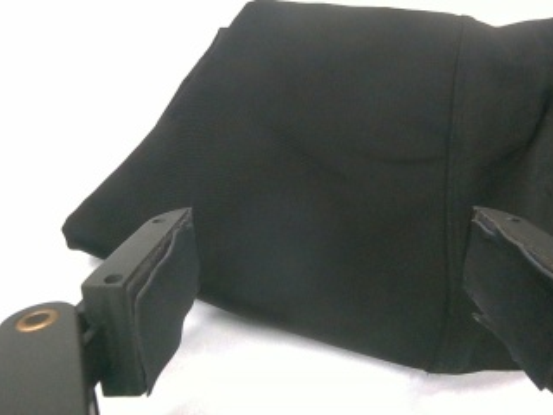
Query: From where this photo was taken, how far away is the point at (545, 265)?
Result: approx. 65 mm
Query: What's the distance from my viewpoint to the point at (152, 286)?
Result: approx. 73 mm
Query: Taking the point at (515, 267) as the reference, how far behind it is the point at (491, 33) in depth?
Result: approx. 160 mm
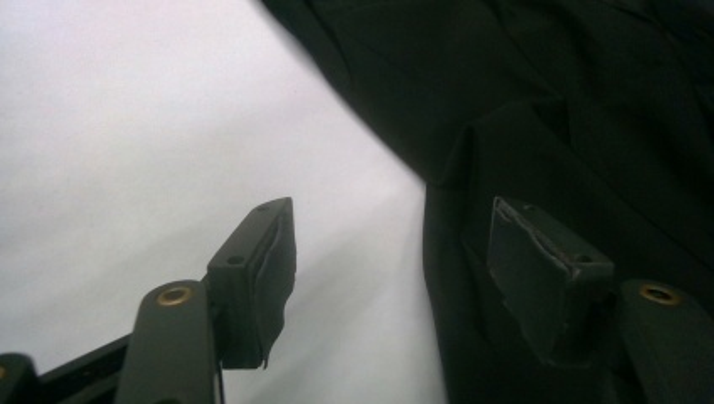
Query: From where this photo was taken, how far away is the point at (290, 367)?
Result: approx. 117 mm
Query: What's the distance from my viewpoint to the point at (367, 96)?
Result: approx. 183 mm
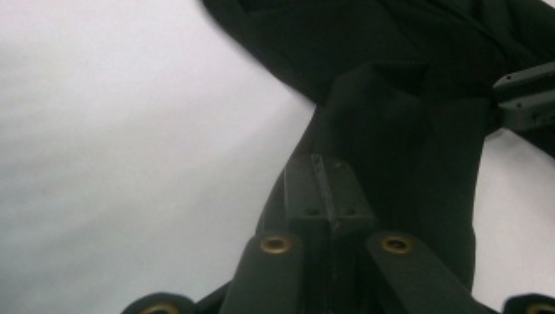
Query: From where this photo was taken, how far away is the point at (144, 139)?
Result: approx. 202 mm
Query: What's the distance from my viewpoint to the point at (296, 61)?
Result: approx. 258 mm
